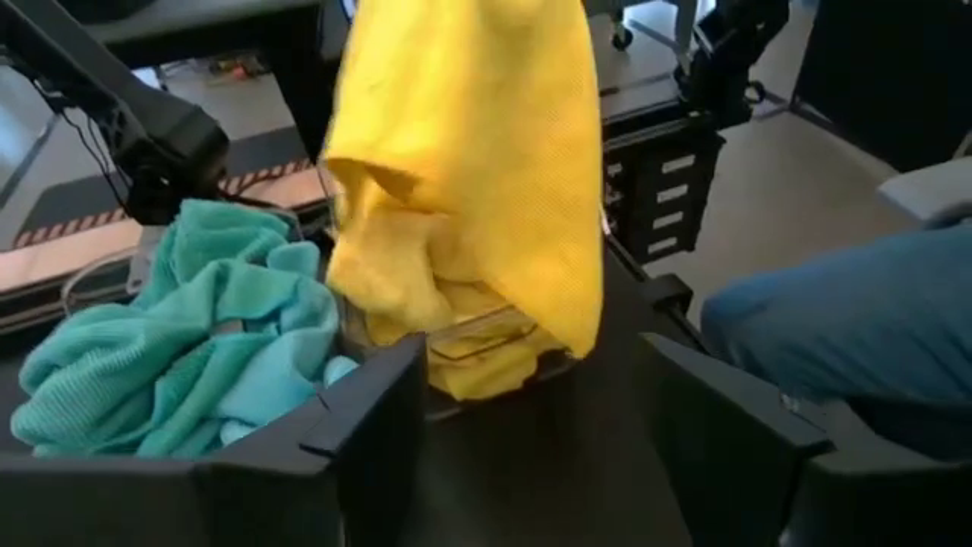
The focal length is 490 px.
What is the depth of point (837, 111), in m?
1.866
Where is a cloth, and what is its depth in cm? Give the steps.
Position in the image: (463, 151)
Endpoints: (337, 178), (600, 178)
Size in the image = 600 − 337 = 263 px
Actual size ≈ 16.9 cm
Depth = focal length × actual size / size in the image = 490 × 16.9 / 263 = 31.5 cm
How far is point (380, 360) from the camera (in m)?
0.091
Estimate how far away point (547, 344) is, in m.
0.350
